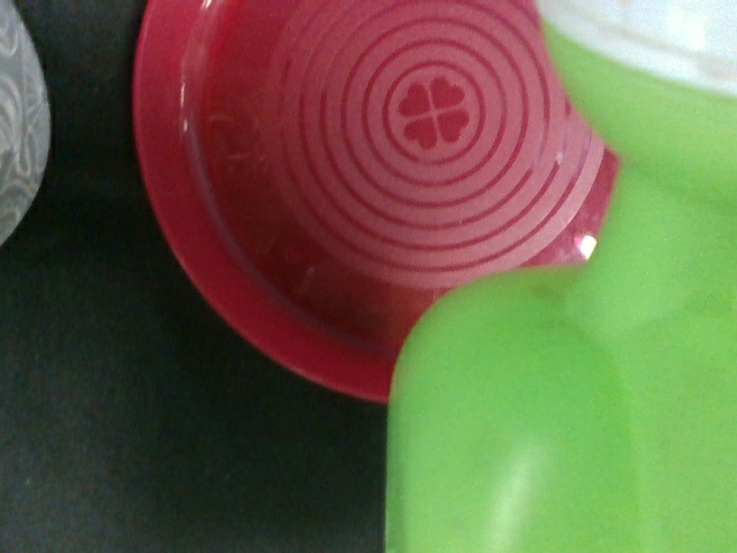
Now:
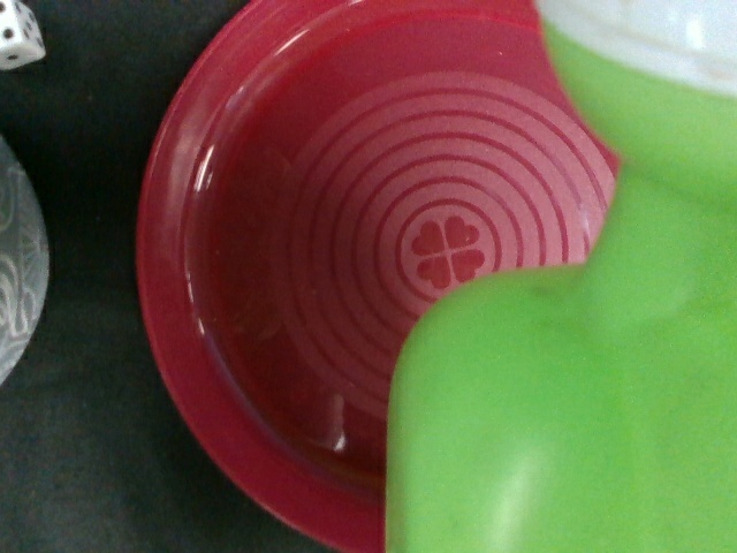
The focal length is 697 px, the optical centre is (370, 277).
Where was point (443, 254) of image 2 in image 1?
[430, 114]
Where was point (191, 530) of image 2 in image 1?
[192, 388]
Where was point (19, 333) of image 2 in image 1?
[23, 173]
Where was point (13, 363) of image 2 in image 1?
[16, 213]
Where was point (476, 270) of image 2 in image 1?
[461, 129]
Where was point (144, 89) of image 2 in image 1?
out of view
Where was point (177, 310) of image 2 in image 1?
[174, 167]
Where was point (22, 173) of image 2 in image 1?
[23, 25]
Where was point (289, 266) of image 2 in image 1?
[281, 129]
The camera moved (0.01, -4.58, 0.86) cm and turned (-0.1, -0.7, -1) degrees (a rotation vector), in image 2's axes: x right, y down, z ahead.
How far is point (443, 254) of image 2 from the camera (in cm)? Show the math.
In image 1: (430, 114)
Lens distortion: small
Without the rotation = (430, 114) rotated by (0.1, 0.7, 1) degrees = (441, 114)
Parallax in y = 114 - 254 = -140 px
Pixels from centre = 114 - 277 = -163 px
Depth = (focal length · move down - pixels from centre · move ahead) / parallax = (697 · (-4.58) - (-163) · 0.86) / (-140) = (-3192.26 - (-140.18)) / (-140) = -3052.08 / (-140) = 21.8 cm
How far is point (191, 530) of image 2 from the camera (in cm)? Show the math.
In image 1: (192, 388)
Lens distortion: small
Without the rotation = (192, 388) rotated by (0.1, 0.7, 1) degrees = (199, 383)
Parallax in y = 383 - 530 = -147 px
Pixels from centre = 383 - 277 = 106 px
Depth = (focal length · move down - pixels from centre · move ahead) / parallax = (697 · (-4.58) - 106 · 0.86) / (-147) = (-3192.26 - 91.16) / (-147) = -3283.42 / (-147) = 22.3 cm
